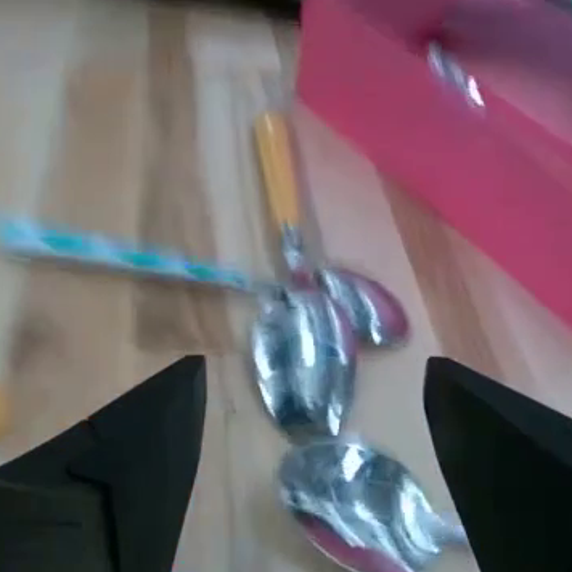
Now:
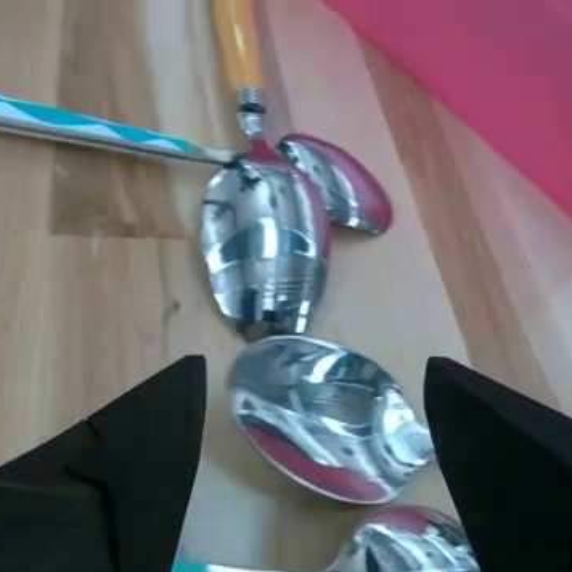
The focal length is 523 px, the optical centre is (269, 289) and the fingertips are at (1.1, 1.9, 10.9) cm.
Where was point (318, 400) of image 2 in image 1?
[352, 495]
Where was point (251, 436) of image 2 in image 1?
[299, 524]
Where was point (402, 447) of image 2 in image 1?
[420, 534]
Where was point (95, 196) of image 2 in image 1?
[169, 320]
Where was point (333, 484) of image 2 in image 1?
[363, 565]
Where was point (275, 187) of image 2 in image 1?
[312, 310]
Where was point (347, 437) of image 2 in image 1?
[375, 525]
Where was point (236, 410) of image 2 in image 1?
[287, 502]
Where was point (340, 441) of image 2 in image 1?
[368, 528]
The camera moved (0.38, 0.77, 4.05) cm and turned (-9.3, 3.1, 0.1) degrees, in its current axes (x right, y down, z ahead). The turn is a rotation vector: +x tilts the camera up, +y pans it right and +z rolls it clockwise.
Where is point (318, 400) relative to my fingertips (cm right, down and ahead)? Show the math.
In image 1: (352, 495)
Lens distortion: small
Corrected for the turn = (352, 495) rotated by (9.3, -3.1, -0.1) degrees = (320, 401)
Shift in x = 320 - 318 = 2 px, too small to triangulate
Estimated depth ≈ 12.7 cm
Right of the camera = (x - centre x) * depth / focal length = (318 - 269) * 12.7 / 523 = 1.2 cm
Down from the camera = (y - centre y) * depth / focal length = (400 - 289) * 12.7 / 523 = 2.7 cm
From the fingertips = (right, down, depth) - fingertips = (1.2, 2.7, 12.7) - (1.1, 1.9, 10.9) = (0.1, 0.8, 1.8) cm
Between the fingers? maybe
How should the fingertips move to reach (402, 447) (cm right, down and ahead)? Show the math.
In image 1: (420, 534)
Lens distortion: small
Corrected for the turn = (420, 534) rotated by (9.3, -3.1, -0.1) degrees = (382, 434)
Shift in x = 382 - 402 = -20 px
Pixels from centre = 382 - 269 = 113 px
Depth = (focal length * move right - pixels from centre * move ahead) / shift = (523 * 0.38 - 113 * 4.05) / (-20) = (198.74 - 457.65) / (-20) = -258.91 / (-20) = 12.9 cm
Right of the camera = (x - centre x) * depth / focal length = (402 - 269) * 12.9 / 523 = 3.3 cm
Down from the camera = (y - centre y) * depth / focal length = (447 - 289) * 12.9 / 523 = 3.9 cm
From the fingertips = (right, down, depth) - fingertips = (3.3, 3.9, 12.9) - (1.1, 1.9, 10.9) = (2.2, 2.0, 2.0) cm
Between the fingers? no
